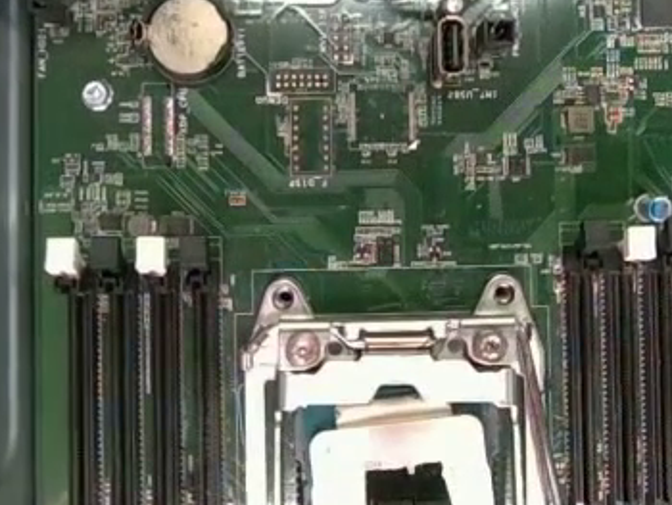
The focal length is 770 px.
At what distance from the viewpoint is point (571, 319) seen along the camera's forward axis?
0.193m

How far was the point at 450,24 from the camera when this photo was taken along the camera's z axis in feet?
0.592

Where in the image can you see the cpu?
(352, 469)

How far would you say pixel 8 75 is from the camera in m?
0.184

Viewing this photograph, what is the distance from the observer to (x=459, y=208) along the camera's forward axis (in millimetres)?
194

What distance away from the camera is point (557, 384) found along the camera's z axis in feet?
0.639

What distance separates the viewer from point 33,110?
194 mm

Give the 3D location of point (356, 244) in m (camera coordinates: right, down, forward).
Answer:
(0.005, -0.002, 0.195)

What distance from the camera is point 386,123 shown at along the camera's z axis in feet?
0.635

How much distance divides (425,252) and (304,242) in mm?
31

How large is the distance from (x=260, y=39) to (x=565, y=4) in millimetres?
80

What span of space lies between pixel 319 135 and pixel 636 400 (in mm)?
105

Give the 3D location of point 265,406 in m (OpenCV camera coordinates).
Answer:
(-0.017, 0.038, 0.194)

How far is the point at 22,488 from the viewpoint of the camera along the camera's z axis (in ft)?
0.631

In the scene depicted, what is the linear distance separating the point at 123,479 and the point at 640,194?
0.149 m
